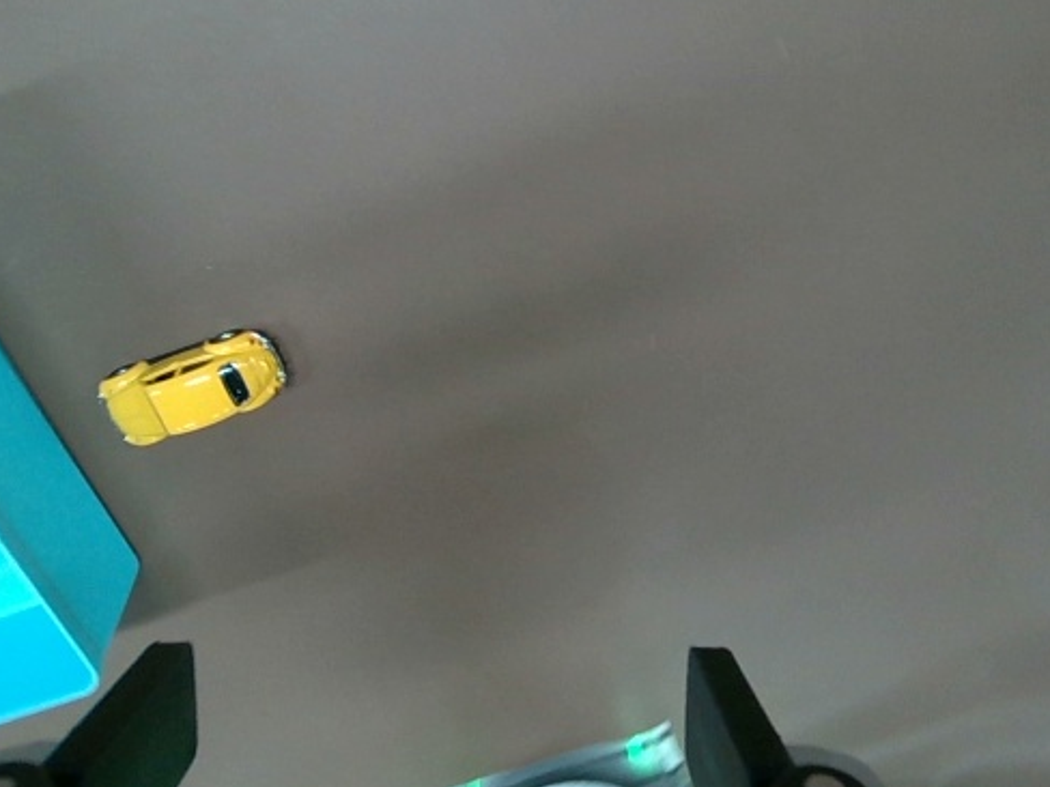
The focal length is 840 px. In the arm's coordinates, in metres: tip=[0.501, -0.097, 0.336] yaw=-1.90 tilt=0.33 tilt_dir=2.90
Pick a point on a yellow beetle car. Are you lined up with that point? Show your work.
Yellow beetle car: at (177, 392)
Spot straight below the gripper: (459, 219)
Gap right in the image ~ -0.163 m
Gap up in the image ~ -0.088 m
Image right, in the arm's axes = (cos(yaw), sin(yaw)) = (cos(-1.90), sin(-1.90)) = (-0.323, -0.946)
Image up, in the arm's axes = (-sin(yaw), cos(yaw)) = (0.946, -0.323)
Move = gap right * image right + gap up * image up = -0.163 * (-0.323, -0.946) + (-0.088) * (0.946, -0.323) = (-0.031, 0.183) m
Goal = tip + move = (0.501, -0.097) + (-0.031, 0.183) = (0.470, 0.086) m
Distance to move = sqrt((-0.031)**2 + 0.183**2) = 0.186 m
Lined up (within 0.02 m)? 0.186 >= 0.02, so no
